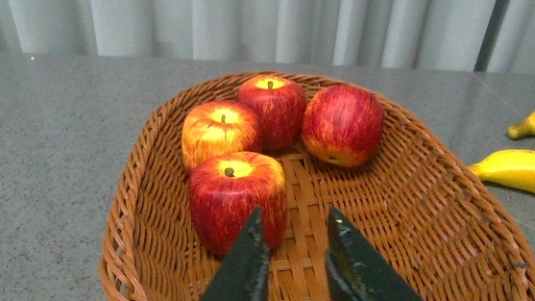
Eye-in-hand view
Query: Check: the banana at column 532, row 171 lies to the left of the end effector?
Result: no
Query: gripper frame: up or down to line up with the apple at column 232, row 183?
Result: For pointing at the apple at column 232, row 183, the required vertical shift in the gripper's frame is down.
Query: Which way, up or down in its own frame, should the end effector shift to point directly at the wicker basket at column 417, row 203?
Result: The gripper should go down.
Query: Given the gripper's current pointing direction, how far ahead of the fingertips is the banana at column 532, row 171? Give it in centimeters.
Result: About 20.4 centimeters.
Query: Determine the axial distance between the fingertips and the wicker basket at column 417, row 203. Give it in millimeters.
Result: 149 millimeters ahead.
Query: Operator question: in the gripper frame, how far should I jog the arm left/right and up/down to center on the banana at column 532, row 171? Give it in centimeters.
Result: The gripper should go 24.6 centimeters right and 13.5 centimeters down.
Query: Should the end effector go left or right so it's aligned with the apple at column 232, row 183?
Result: My answer: left.
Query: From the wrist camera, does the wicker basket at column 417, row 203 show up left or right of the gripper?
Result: It's right for the wicker basket at column 417, row 203.
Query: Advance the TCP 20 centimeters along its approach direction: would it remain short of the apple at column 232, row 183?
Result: no
